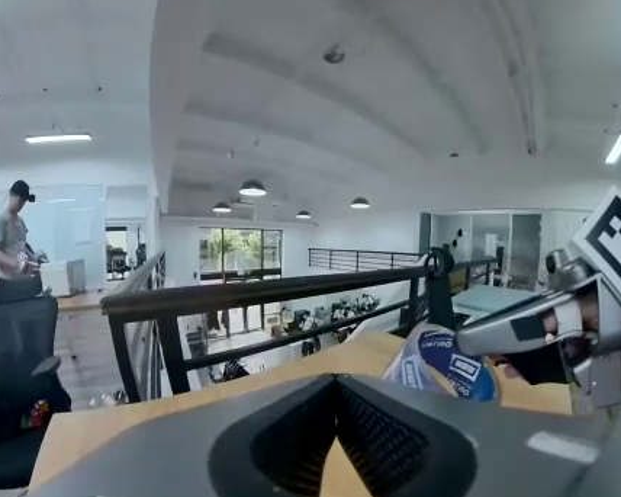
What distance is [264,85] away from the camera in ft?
10.821

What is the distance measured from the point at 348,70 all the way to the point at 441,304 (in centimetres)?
367.1

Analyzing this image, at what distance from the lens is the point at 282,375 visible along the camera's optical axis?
0.605 metres

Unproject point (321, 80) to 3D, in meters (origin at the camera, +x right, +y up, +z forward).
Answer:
(0.116, 2.806, 3.221)

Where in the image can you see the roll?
(447, 365)

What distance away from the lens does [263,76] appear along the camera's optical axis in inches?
121.72

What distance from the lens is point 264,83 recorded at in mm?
3263

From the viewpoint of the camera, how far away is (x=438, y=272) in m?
1.035

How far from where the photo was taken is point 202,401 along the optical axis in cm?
46.2

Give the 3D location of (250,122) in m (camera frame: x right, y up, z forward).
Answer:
(-1.300, 2.656, 4.333)

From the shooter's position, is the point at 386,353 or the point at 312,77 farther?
the point at 312,77

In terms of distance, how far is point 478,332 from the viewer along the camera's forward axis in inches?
5.28

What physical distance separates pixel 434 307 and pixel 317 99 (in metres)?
4.142

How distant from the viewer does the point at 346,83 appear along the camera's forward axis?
3252 millimetres

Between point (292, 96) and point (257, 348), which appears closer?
point (257, 348)

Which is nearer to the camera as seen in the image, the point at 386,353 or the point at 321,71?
the point at 386,353

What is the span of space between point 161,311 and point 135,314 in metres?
0.074

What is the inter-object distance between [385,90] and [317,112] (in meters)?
1.390
